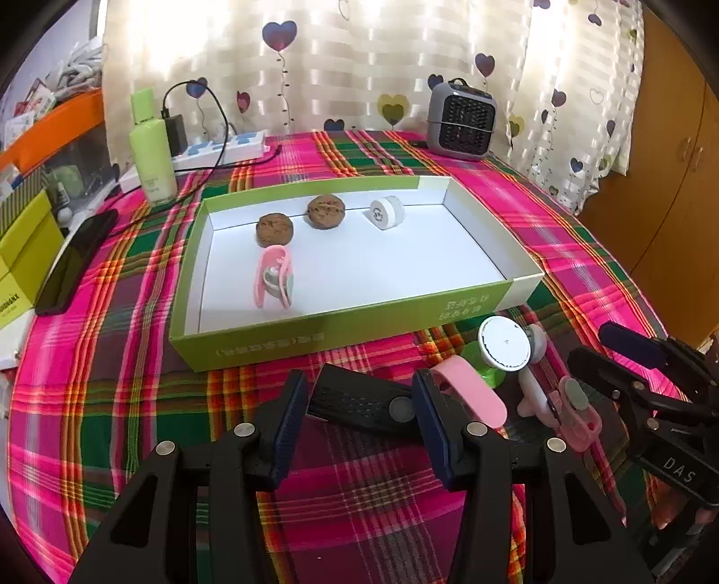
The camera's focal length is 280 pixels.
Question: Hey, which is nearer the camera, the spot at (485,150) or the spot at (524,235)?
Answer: the spot at (524,235)

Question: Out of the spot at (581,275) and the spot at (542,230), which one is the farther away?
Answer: the spot at (542,230)

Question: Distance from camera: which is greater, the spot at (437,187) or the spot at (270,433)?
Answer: the spot at (437,187)

